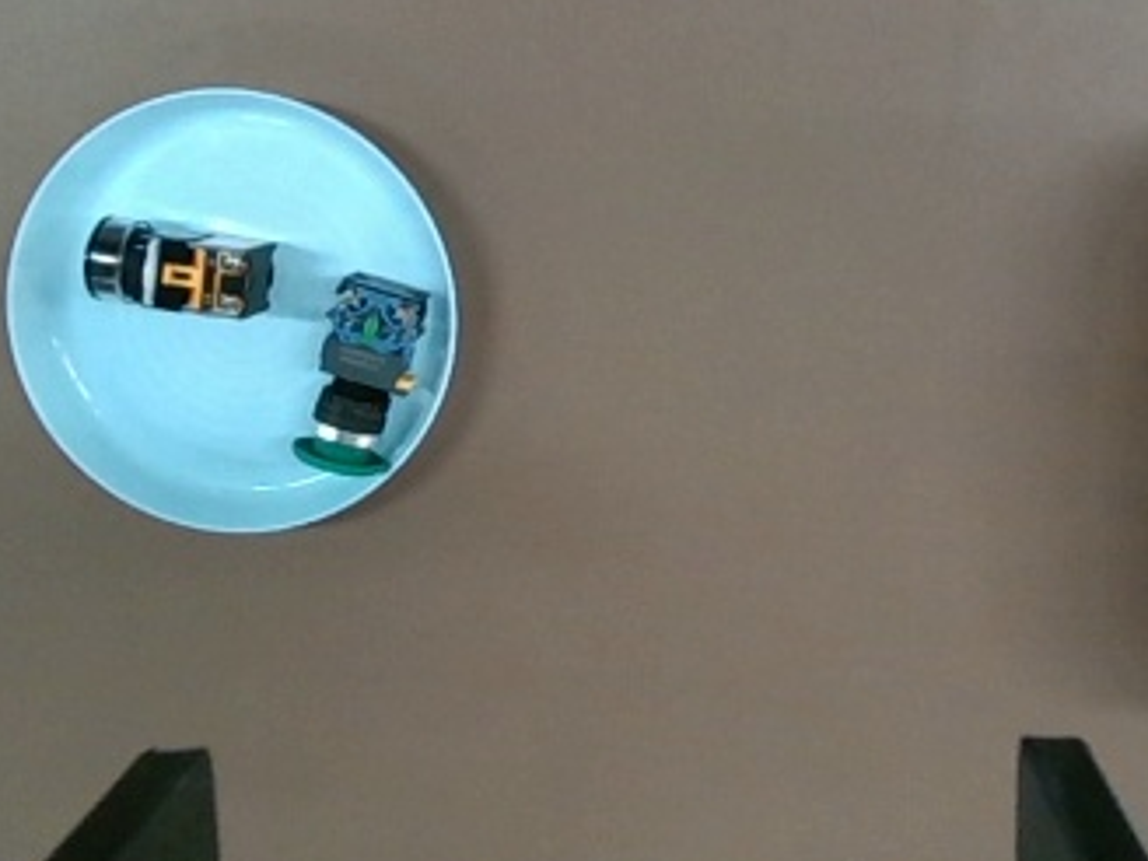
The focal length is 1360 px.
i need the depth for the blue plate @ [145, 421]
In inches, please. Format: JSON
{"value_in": 22.8}
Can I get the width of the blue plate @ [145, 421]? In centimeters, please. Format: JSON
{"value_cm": 18.7}
